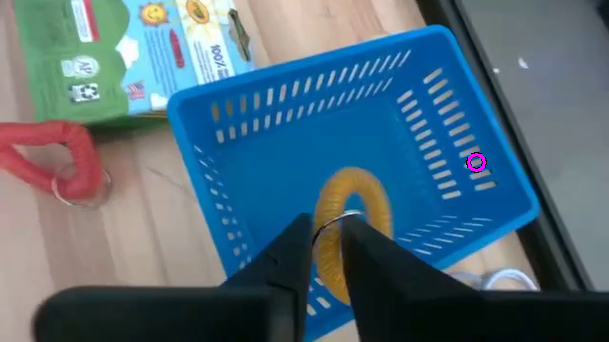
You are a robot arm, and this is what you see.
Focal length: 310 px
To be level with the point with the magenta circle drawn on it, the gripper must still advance 7.0 centimetres.
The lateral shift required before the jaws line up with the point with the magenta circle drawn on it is 8.9 centimetres to the right.
